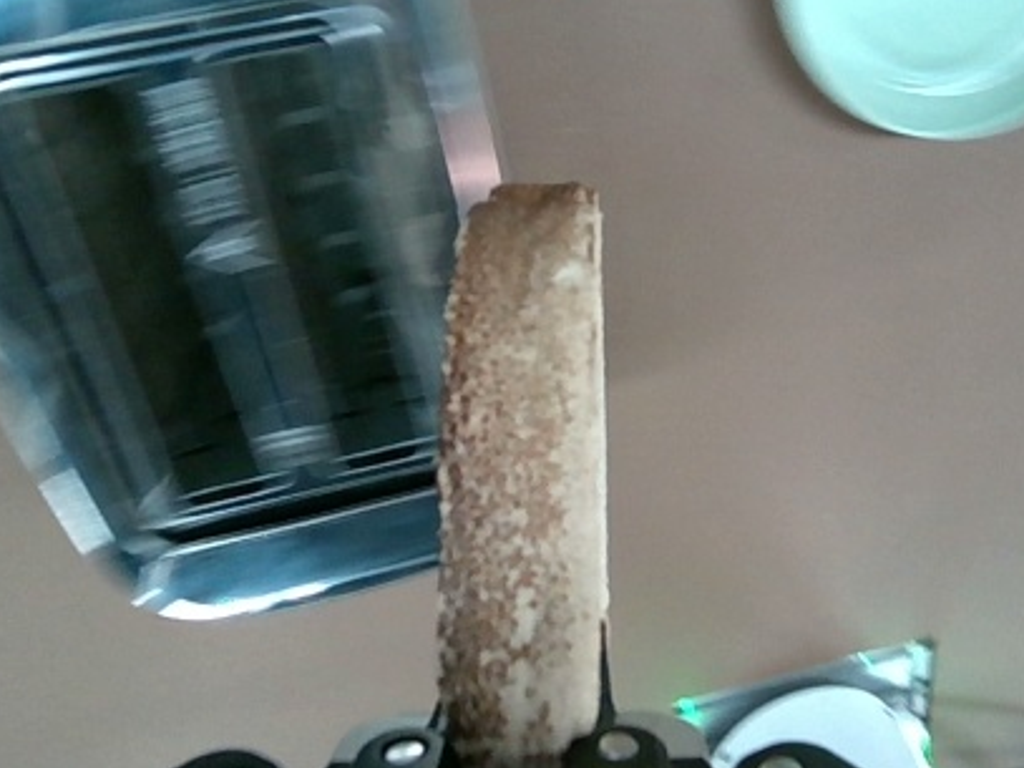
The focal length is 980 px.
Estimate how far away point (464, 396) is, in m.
0.12
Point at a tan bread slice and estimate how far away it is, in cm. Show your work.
Position in the image: (522, 414)
Edge pixels: (445, 540), (606, 542)
Apparent span = √((606 − 445)² + (542 − 540)²) = 161 px
Physical span ≈ 1.9 cm
Distance = focal length × physical span / apparent span = 980 × 1.9 / 161 = 11.6 cm
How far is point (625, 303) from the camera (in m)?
0.53
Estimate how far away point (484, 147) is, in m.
0.30
